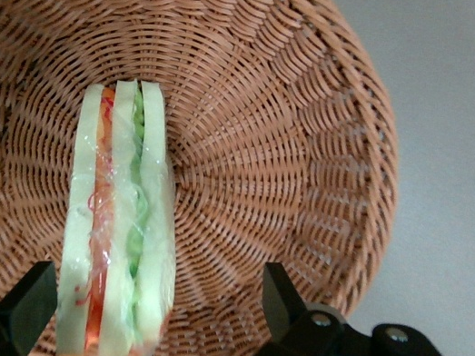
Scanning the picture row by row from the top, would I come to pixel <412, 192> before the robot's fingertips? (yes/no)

Yes.

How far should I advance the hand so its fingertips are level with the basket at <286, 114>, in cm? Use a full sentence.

The remaining forward travel before the fingers are even with the basket at <286, 114> is 8.1 centimetres.

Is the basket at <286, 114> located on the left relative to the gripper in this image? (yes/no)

no

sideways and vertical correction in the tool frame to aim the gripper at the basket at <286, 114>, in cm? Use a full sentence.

Move the gripper 7.7 centimetres to the right and 6.6 centimetres up.

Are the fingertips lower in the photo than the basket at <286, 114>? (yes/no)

Yes.

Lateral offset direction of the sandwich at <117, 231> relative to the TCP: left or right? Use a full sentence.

Horizontally, the sandwich at <117, 231> is offset from the gripper to the left.

